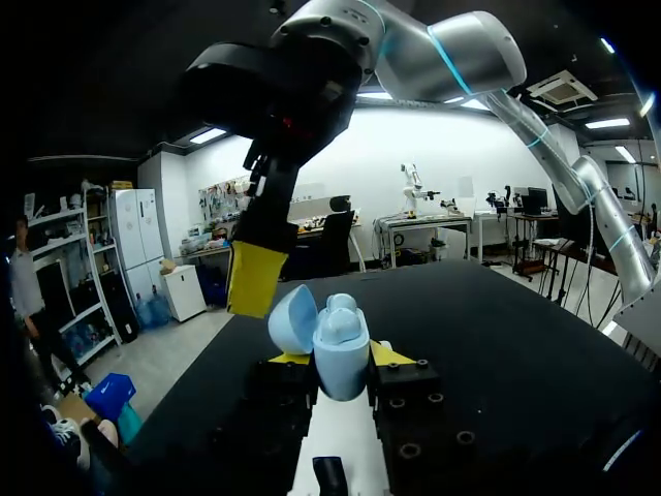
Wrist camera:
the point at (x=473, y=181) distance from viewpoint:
2.7 m
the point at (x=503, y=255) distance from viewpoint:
2.9 m
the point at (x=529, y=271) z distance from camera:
2.1 m
